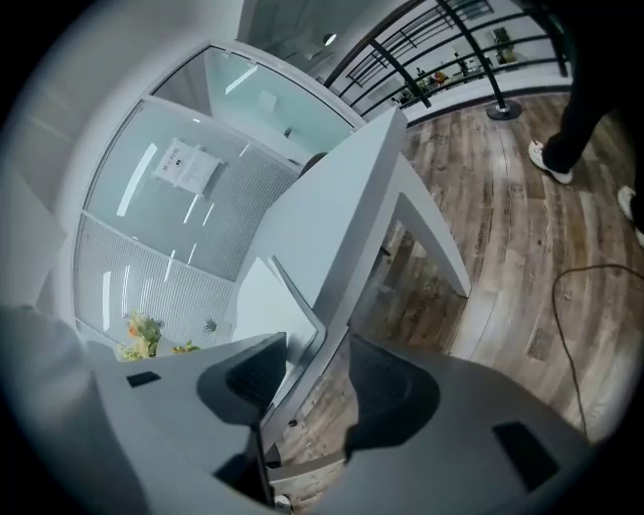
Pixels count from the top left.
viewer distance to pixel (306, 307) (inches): 4.5
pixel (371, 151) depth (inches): 4.9
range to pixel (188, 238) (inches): 36.7
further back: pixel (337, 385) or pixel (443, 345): pixel (337, 385)
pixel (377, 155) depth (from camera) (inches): 4.5
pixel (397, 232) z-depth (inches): 37.2
